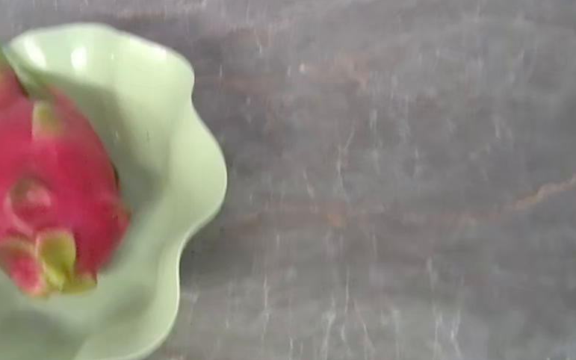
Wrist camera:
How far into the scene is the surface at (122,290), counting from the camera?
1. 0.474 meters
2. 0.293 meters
2

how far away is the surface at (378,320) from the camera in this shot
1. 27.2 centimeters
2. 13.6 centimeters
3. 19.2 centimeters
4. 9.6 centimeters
1

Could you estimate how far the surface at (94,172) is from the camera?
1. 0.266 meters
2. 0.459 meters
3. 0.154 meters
1

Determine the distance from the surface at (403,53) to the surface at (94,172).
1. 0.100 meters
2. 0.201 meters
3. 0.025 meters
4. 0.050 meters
2

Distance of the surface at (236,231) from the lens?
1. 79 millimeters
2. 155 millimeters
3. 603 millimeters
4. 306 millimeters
4

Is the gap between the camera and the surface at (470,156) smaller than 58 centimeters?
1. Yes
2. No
1

